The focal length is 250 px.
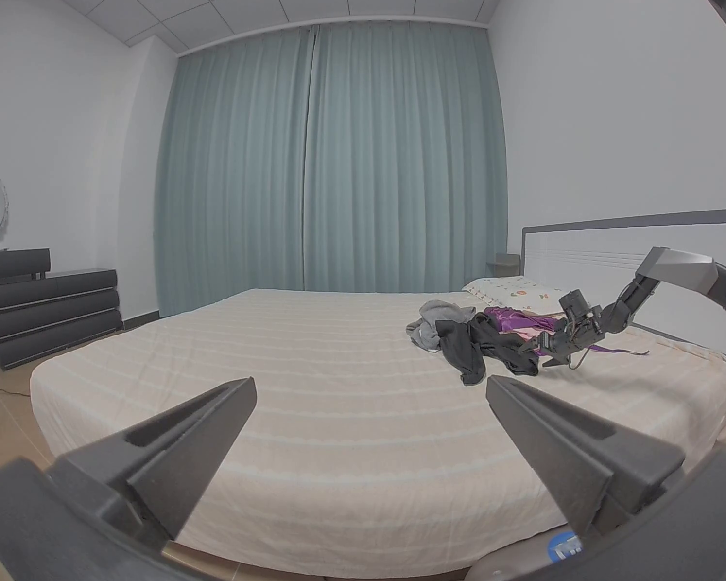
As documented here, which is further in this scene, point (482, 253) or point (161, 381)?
point (482, 253)

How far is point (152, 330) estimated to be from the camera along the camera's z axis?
811 millimetres

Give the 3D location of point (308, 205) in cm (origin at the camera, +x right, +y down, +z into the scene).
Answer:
(-44.7, -68.0, 193.8)

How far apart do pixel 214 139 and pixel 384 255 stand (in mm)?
1910

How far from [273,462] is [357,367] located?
0.353 m

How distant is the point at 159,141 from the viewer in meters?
1.882

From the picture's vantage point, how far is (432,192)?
1855mm

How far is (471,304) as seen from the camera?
1319 millimetres

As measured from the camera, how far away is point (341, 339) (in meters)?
0.871

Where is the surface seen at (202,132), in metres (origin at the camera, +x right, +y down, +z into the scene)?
(-1.559, -1.461, 1.871)

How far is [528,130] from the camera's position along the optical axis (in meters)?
1.358

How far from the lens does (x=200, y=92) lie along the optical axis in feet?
5.873

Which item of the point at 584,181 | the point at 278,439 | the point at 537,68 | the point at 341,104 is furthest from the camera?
the point at 341,104

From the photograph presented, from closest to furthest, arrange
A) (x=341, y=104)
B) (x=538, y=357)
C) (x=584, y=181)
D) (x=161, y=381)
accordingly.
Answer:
1. (x=161, y=381)
2. (x=538, y=357)
3. (x=584, y=181)
4. (x=341, y=104)

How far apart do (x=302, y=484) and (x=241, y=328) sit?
2.399ft

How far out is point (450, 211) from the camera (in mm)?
1878

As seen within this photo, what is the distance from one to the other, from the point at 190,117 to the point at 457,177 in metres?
2.621

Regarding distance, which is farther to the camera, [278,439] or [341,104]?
[341,104]

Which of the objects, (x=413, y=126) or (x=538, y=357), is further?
(x=413, y=126)

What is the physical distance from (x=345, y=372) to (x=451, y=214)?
1.659m

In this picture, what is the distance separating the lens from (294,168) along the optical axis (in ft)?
6.189

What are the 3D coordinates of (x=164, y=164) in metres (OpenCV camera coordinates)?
(-2.045, -1.215, 1.956)

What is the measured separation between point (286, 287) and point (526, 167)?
2.098m
